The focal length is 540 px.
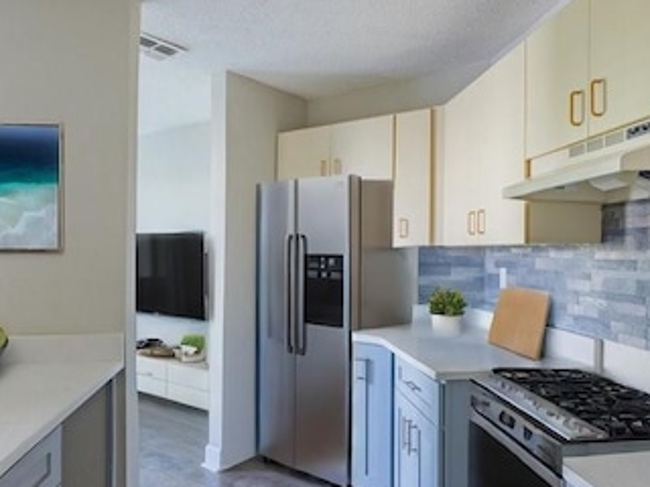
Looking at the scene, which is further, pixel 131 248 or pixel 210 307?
pixel 210 307

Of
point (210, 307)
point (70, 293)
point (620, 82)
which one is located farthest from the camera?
point (210, 307)

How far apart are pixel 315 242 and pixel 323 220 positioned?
140mm

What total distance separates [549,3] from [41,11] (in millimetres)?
2080

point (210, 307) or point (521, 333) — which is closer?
point (521, 333)

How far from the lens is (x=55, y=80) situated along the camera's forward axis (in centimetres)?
221

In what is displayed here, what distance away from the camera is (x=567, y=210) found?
2082 millimetres

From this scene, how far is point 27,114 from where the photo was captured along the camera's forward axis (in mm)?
2190

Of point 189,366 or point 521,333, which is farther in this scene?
point 189,366

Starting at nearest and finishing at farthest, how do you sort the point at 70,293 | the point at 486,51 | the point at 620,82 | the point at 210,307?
the point at 620,82 < the point at 70,293 < the point at 486,51 < the point at 210,307

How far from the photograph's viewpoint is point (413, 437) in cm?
229

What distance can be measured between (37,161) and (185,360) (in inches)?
111

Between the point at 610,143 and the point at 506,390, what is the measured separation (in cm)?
82

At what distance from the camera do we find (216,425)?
331 cm

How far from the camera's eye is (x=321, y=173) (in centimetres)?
346

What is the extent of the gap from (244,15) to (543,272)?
1.82 m

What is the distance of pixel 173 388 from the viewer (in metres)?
4.71

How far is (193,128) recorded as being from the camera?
16.0ft

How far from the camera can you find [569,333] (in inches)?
87.1

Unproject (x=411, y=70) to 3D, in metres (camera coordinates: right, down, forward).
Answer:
(0.53, -1.03, 3.26)

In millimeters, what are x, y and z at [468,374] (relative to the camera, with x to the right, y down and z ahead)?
(534, 489, 1951)

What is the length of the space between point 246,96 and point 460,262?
1.68 meters

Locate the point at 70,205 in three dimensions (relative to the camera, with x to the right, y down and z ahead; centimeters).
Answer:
(-100, -14, 221)
